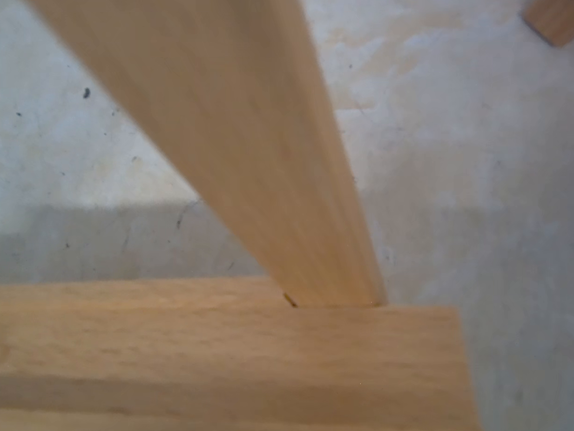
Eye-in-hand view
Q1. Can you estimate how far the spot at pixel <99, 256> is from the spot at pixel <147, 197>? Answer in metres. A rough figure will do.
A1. About 0.03 metres

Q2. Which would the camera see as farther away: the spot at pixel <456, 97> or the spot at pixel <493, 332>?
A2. The spot at pixel <456, 97>

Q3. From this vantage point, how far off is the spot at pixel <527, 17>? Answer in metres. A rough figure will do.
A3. About 0.11 metres

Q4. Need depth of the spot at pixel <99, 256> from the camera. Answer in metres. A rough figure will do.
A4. About 0.14 metres

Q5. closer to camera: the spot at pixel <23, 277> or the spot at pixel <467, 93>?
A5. The spot at pixel <467, 93>

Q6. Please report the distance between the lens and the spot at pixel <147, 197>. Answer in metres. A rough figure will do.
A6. About 0.14 metres

